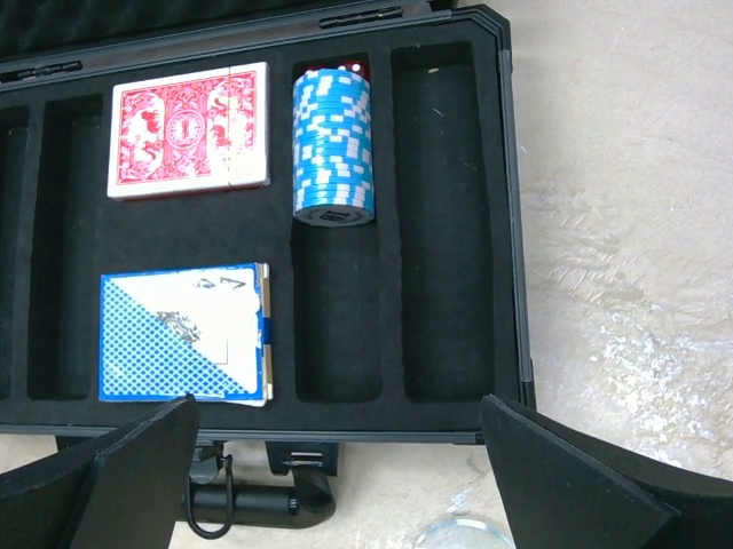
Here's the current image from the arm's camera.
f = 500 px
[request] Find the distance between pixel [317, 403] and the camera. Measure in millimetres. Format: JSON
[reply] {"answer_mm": 233}
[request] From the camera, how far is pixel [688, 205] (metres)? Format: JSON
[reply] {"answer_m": 0.265}
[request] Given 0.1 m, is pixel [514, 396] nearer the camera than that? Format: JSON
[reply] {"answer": false}
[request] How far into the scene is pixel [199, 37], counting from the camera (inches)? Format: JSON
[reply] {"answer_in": 10.6}
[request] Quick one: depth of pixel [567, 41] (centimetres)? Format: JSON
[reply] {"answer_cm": 28.7}
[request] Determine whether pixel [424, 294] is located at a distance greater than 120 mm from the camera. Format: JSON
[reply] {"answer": true}
